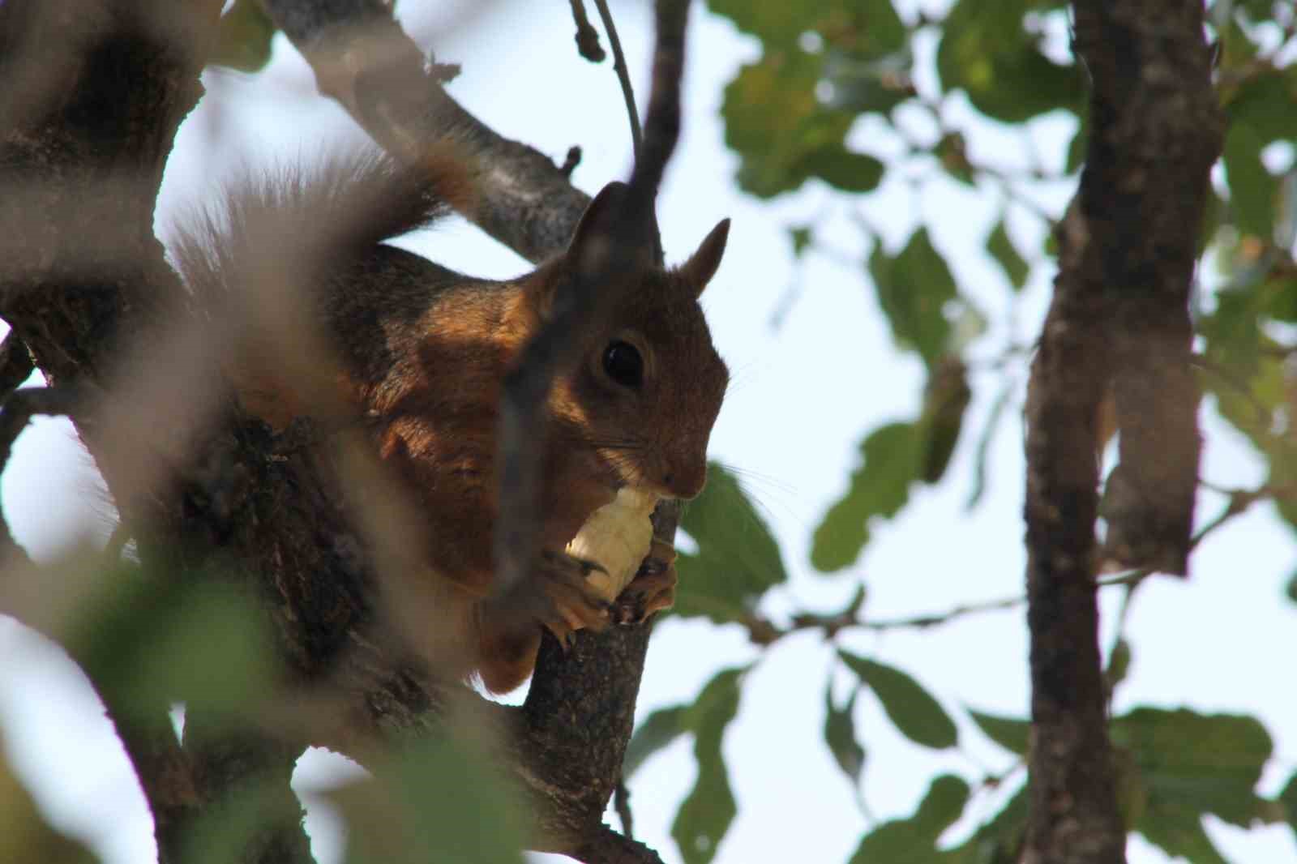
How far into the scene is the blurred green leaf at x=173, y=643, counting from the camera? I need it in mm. 362 millimetres.
